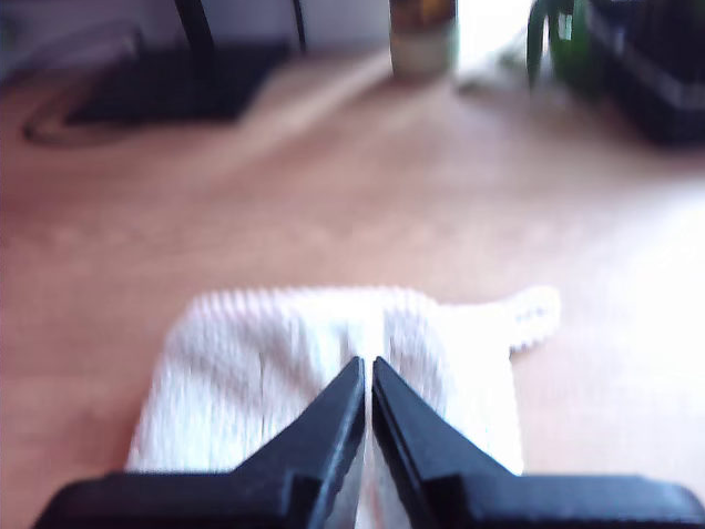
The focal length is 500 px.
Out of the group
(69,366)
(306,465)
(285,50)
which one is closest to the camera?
(306,465)

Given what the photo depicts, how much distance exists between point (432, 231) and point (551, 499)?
0.822 feet

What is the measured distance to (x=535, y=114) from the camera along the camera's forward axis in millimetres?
386

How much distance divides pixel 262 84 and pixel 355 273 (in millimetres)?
284

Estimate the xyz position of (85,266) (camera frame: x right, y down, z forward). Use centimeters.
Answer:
(-16.4, 0.1, 31.2)

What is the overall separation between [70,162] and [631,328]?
42.0cm

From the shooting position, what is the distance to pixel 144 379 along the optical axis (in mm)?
243

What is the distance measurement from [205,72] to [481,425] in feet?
1.48

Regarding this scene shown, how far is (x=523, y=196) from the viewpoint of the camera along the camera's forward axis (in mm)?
312

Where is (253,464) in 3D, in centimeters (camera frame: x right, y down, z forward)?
(-1.6, 3.2, 8.1)

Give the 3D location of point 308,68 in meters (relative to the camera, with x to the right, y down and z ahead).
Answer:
(-0.044, -0.197, 0.508)

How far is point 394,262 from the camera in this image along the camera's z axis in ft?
0.93

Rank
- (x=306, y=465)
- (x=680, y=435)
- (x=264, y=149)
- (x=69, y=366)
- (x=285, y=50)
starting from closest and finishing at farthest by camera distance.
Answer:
(x=306, y=465), (x=680, y=435), (x=69, y=366), (x=264, y=149), (x=285, y=50)

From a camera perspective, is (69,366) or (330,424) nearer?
(330,424)

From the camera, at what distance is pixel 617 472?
184 mm

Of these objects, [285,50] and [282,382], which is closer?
[282,382]

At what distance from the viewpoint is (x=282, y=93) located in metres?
0.47

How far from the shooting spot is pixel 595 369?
21.6 centimetres

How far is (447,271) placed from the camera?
27.2 cm

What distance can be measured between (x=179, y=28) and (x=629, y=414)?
0.57 meters

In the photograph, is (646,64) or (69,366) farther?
(646,64)

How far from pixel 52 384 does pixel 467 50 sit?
1.457 ft

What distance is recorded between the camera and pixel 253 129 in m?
0.42
